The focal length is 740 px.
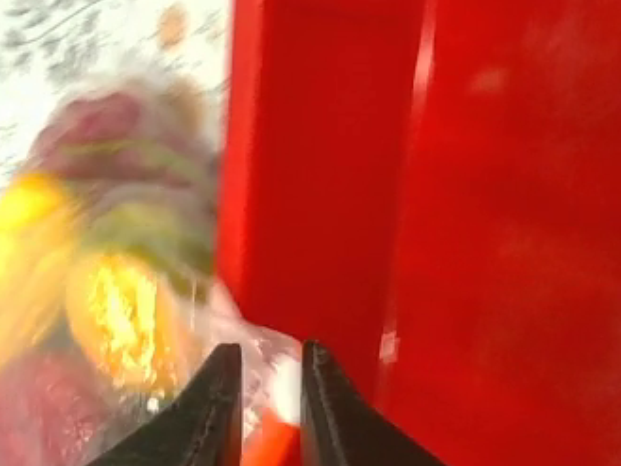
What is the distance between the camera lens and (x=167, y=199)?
270 millimetres

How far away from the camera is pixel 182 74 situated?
34.5cm

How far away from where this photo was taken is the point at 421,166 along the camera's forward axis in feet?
0.875

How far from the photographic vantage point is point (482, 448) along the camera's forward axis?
26.1cm

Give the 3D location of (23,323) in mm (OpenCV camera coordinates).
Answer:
(-109, 34, 275)

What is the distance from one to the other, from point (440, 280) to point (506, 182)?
0.043 meters

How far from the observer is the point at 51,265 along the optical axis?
0.269m

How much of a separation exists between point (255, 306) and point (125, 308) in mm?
45

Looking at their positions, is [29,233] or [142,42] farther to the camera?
[142,42]

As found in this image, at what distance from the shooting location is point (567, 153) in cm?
23.2

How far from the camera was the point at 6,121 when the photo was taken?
17.85 inches

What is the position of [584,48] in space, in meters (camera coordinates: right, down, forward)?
(0.081, -0.055, 0.225)

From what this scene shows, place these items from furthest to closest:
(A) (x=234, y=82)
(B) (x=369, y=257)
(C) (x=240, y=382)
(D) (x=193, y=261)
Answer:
1. (B) (x=369, y=257)
2. (D) (x=193, y=261)
3. (A) (x=234, y=82)
4. (C) (x=240, y=382)

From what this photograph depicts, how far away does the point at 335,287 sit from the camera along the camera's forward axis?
26.0 centimetres

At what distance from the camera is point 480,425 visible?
0.260 metres

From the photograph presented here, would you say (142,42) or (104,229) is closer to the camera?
(104,229)

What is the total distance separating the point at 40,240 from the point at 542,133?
0.182 meters

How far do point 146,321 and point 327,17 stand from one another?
0.364 ft

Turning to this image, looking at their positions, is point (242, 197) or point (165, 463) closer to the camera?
point (165, 463)

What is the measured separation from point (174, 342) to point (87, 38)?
8.75 inches

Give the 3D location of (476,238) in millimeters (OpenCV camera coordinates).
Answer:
(56, 2, 255)

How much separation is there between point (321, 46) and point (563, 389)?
13.3 cm

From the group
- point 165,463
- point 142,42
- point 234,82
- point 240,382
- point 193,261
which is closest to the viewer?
point 165,463
